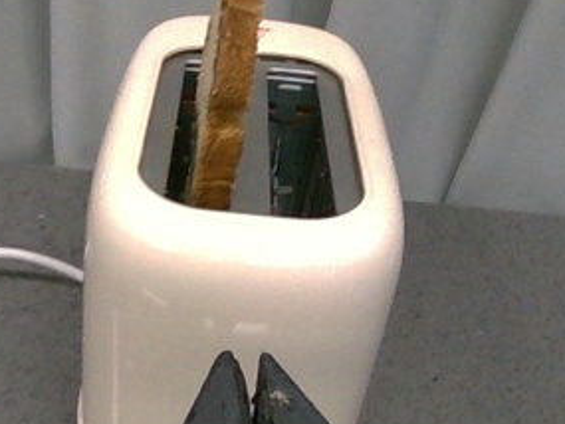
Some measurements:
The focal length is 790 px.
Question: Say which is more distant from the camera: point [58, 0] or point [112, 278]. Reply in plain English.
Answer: It's point [58, 0].

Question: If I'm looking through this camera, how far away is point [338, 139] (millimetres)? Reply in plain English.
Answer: Maybe 351 millimeters.

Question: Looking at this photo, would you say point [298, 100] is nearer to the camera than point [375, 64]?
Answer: yes

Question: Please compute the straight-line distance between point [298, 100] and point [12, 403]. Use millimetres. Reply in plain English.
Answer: Straight line: 218 millimeters.

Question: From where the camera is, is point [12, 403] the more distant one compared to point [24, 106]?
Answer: no

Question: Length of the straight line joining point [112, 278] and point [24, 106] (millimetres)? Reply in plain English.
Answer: My estimate is 332 millimeters.

